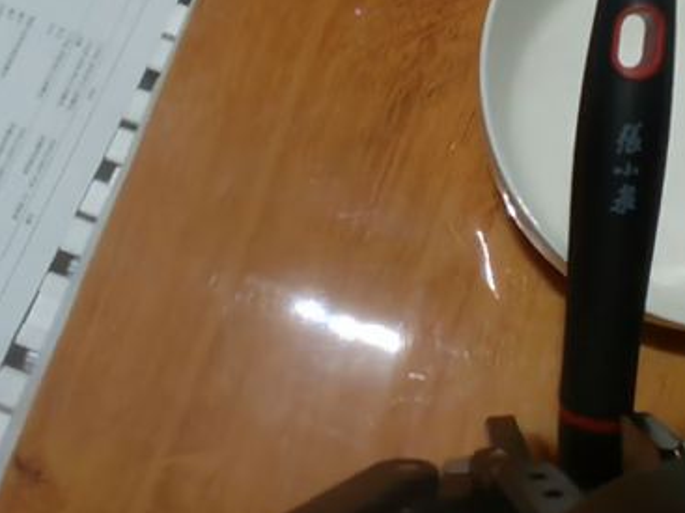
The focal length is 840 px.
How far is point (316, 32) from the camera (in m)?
0.394
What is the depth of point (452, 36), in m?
0.393
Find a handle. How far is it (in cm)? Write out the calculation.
Position in the image: (624, 125)
Edge pixels: (570, 225), (653, 235)
Span in pixels = sqrt((653 - 570)**2 + (235 - 225)**2) = 84 px
Physical span ~ 2.3 cm
Distance from the camera = focal length * physical span / span in pixels = 840 * 2.3 / 84 = 23.0 cm
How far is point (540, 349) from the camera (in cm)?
36.9
